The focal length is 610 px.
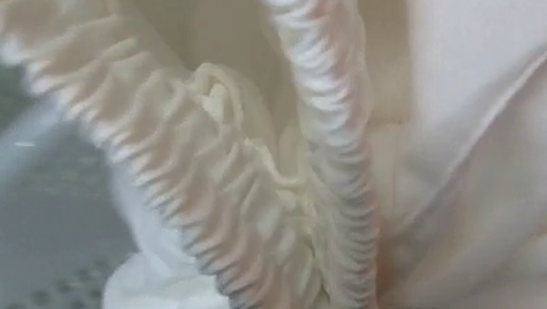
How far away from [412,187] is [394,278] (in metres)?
0.017

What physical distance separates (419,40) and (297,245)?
36mm

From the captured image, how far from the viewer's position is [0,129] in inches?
15.09

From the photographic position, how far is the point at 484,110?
88 mm

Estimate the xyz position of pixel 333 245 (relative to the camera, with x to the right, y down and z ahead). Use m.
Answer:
(0.008, 0.012, 0.083)

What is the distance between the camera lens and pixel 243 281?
0.256 ft

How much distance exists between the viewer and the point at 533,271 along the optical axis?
0.108 m

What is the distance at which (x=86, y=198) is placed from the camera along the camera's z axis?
0.311 meters

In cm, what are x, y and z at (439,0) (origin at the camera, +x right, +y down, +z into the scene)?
(2.6, -2.4, 9.2)

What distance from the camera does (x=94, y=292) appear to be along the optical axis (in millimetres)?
313

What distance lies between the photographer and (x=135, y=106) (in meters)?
0.076

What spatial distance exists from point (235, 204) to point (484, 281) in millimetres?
53

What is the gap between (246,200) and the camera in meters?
0.083

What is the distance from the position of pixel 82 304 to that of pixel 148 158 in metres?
0.252

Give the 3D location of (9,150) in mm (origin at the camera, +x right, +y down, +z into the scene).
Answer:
(-103, -1, 258)

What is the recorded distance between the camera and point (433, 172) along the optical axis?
0.296 feet

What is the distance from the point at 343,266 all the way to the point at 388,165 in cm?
1.9
